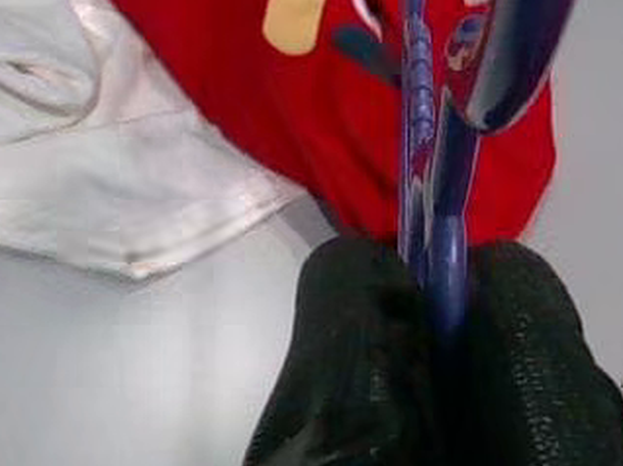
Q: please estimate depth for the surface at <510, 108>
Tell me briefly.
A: The surface at <510, 108> sits about 0.059 meters away.
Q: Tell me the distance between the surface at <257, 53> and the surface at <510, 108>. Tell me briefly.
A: I get 0.278 meters.
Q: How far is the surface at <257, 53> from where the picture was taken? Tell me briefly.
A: About 0.327 meters.
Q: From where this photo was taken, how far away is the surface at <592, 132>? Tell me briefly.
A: Estimated at 0.373 meters.
